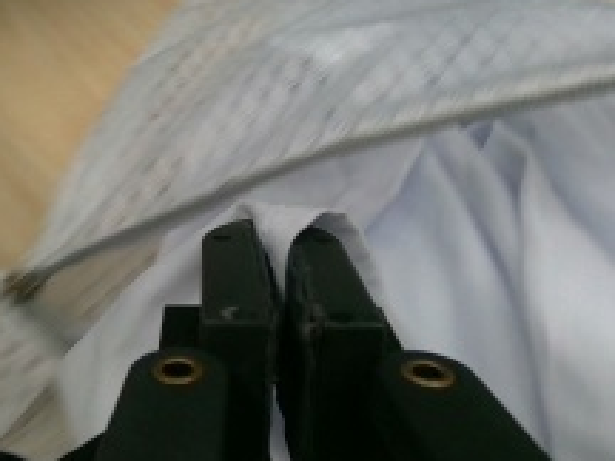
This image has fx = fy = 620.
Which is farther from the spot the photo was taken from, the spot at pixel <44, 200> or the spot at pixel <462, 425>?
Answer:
spot at pixel <44, 200>
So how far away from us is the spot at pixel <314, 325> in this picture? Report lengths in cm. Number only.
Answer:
7.5
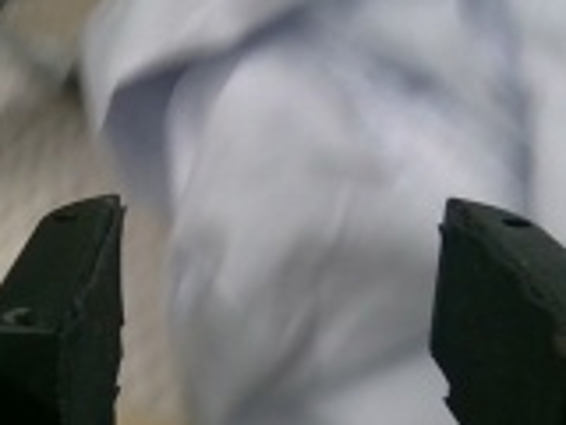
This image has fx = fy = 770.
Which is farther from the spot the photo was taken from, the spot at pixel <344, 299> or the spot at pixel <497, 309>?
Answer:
spot at pixel <344, 299>
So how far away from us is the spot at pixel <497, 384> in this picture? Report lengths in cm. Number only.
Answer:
8.3
